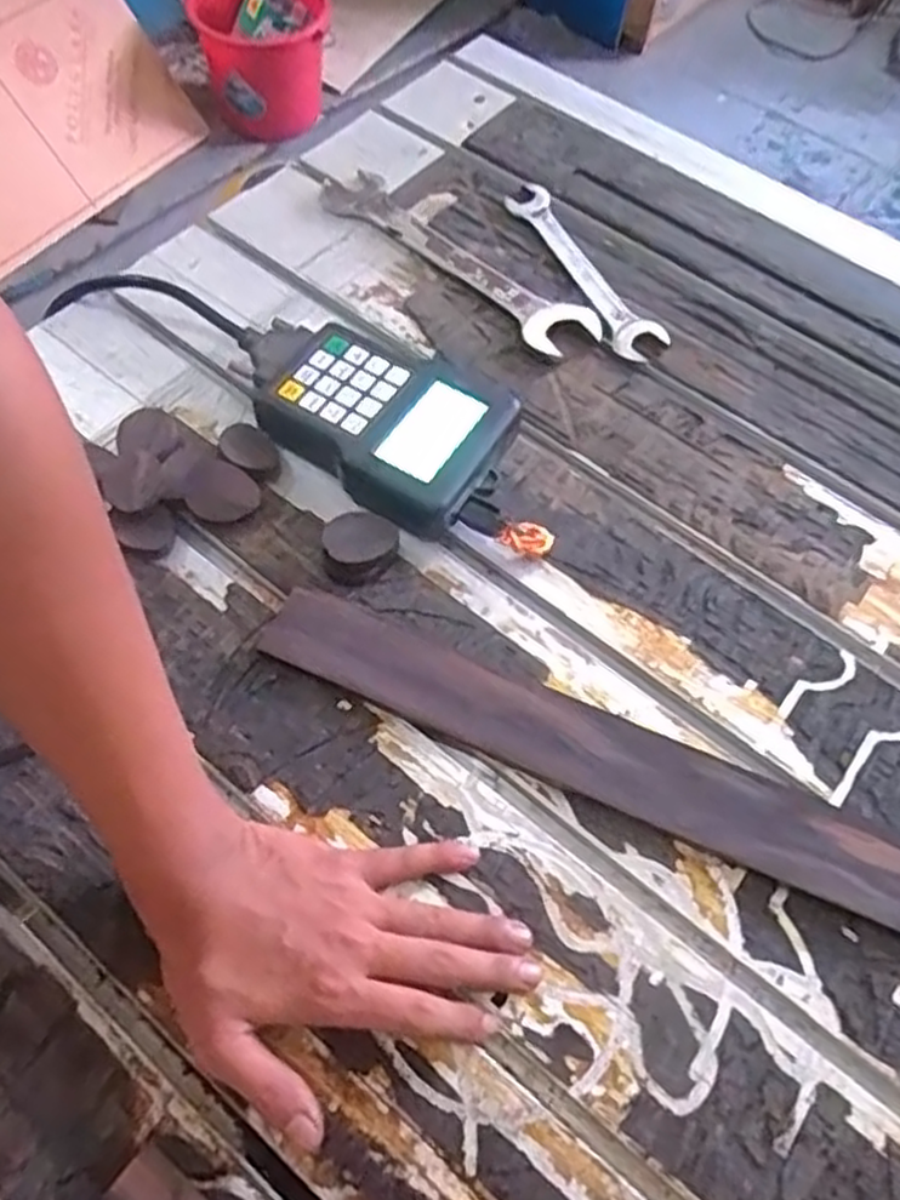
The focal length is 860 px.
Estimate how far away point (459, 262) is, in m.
0.638
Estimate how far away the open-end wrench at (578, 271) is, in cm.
64.5
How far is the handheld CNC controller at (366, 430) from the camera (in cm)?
54.8
